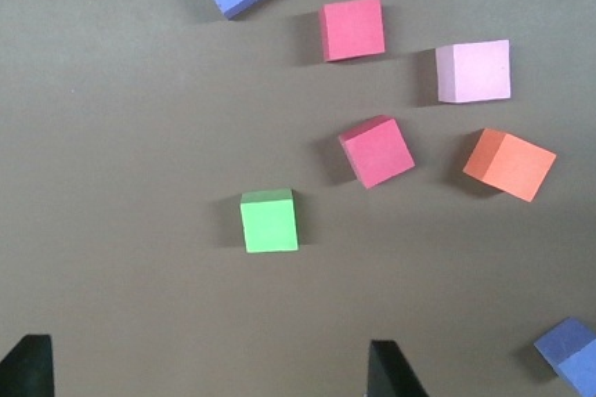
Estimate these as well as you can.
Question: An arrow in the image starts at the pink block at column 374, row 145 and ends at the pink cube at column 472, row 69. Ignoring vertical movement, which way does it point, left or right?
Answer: Right.

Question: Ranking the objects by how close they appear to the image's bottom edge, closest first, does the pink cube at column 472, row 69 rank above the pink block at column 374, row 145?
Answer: No.

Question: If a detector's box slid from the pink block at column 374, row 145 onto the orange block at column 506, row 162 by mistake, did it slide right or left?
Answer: Right.

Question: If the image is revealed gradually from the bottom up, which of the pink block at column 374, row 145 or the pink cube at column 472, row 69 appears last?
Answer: The pink cube.

